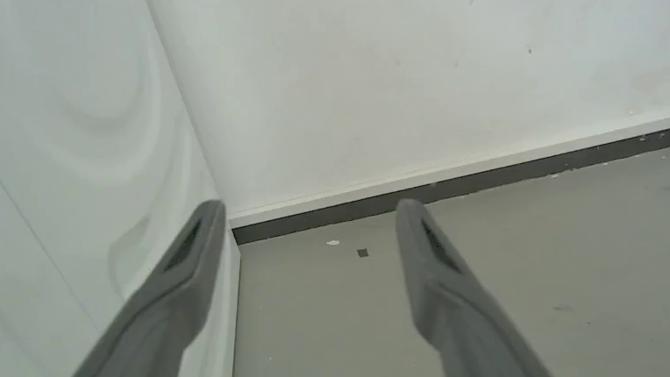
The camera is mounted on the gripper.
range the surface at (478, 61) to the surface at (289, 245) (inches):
18.0
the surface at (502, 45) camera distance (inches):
28.4
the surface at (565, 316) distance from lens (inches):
23.4
